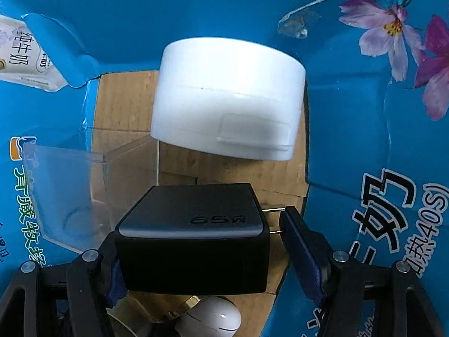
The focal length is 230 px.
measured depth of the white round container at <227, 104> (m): 0.071
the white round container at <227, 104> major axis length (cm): 5.4
